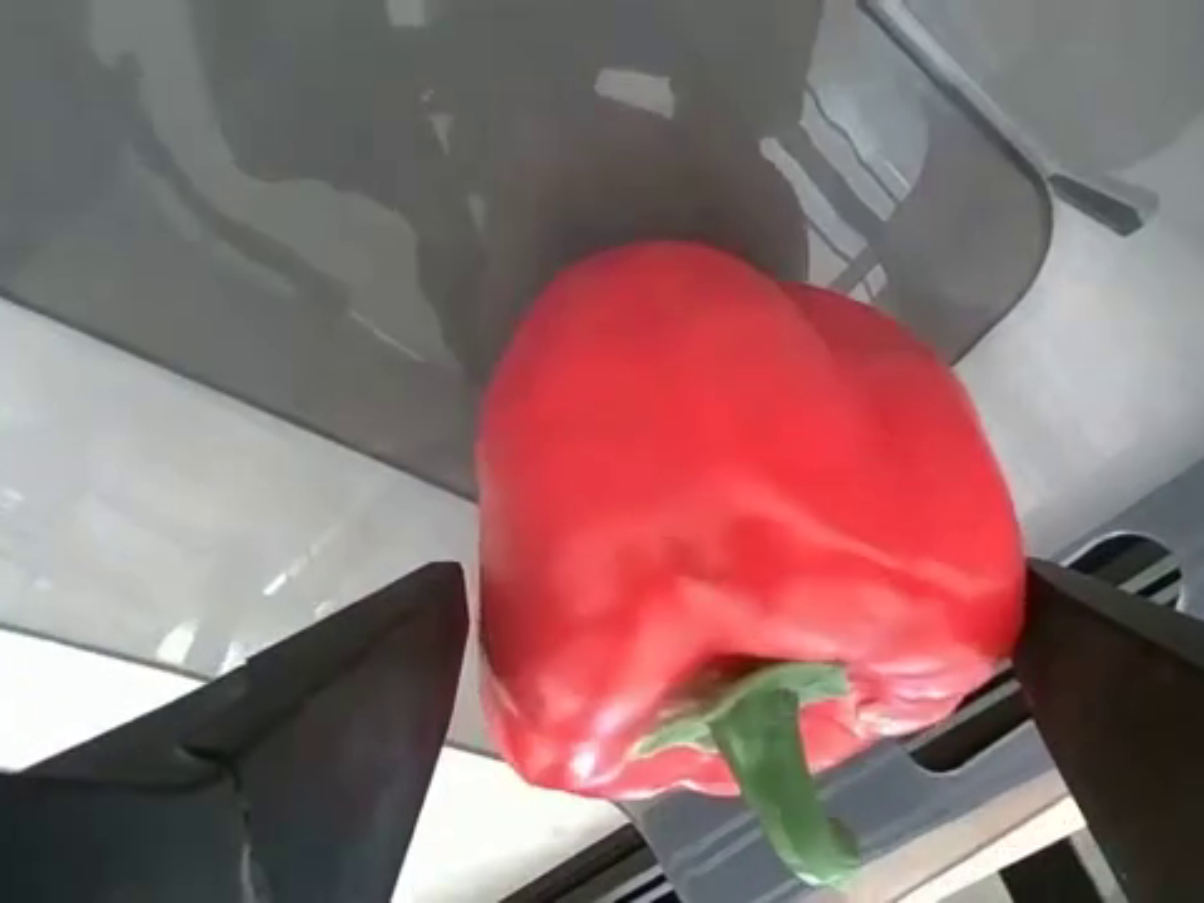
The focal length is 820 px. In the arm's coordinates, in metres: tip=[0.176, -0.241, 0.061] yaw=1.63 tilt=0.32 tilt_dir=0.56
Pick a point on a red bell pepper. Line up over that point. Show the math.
Red bell pepper: pixel (746, 512)
Where the gripper would land: (737, 593)
Offset right in the image ≈ -0.002 m
Offset up in the image ≈ 0.022 m
Image right, in the arm's axes = (cos(yaw), sin(yaw)) = (cos(1.63), sin(1.63)) = (-0.059, 0.998)
Image up, in the arm's axes = (-sin(yaw), cos(yaw)) = (-0.998, -0.059)
Move = offset right × image right + offset up × image up = -0.002 × (-0.059, 0.998) + 0.022 × (-0.998, -0.059) = (-0.022, -0.003) m
Goal = tip + move = (0.176, -0.241) + (-0.022, -0.003) = (0.154, -0.244) m
Distance to move = √((-0.022)² + (-0.003)²) = 0.022 m
Already lined up (within 0.02 m)? 0.022 ≥ 0.02, so no
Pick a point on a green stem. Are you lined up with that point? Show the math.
Green stem: pixel (768, 768)
Where the gripper would land: (737, 593)
Offset right in the image ≈ 0.000 m
Offset up in the image ≈ -0.006 m
Image right, in the arm's axes = (cos(yaw), sin(yaw)) = (cos(1.63), sin(1.63)) = (-0.059, 0.998)
Image up, in the arm's axes = (-sin(yaw), cos(yaw)) = (-0.998, -0.059)
Move = offset right × image right + offset up × image up = 0.000 × (-0.059, 0.998) + (-0.006) × (-0.998, -0.059) = (0.006, 0.000) m
Goal = tip + move = (0.176, -0.241) + (0.006, 0.000) = (0.182, -0.241) m
Distance to move = √(0.006² + 0.000²) = 0.006 m
Lined up (within 0.02 m)? 0.006 < 0.02, so yes
